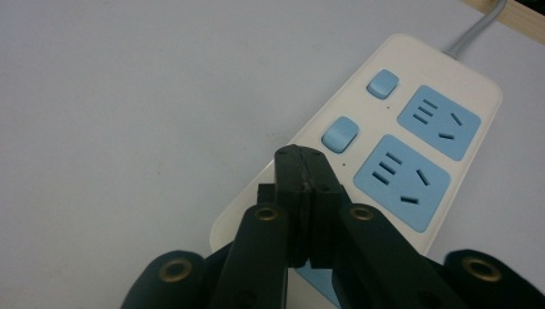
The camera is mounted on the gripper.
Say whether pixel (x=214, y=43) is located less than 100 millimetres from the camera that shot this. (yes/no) no
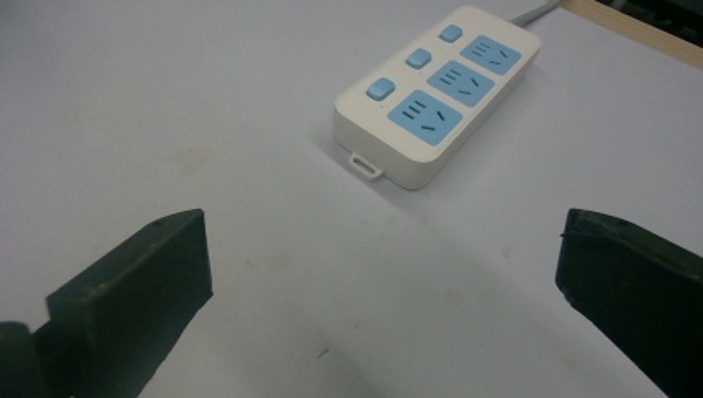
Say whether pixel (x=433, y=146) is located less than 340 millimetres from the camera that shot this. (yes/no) yes
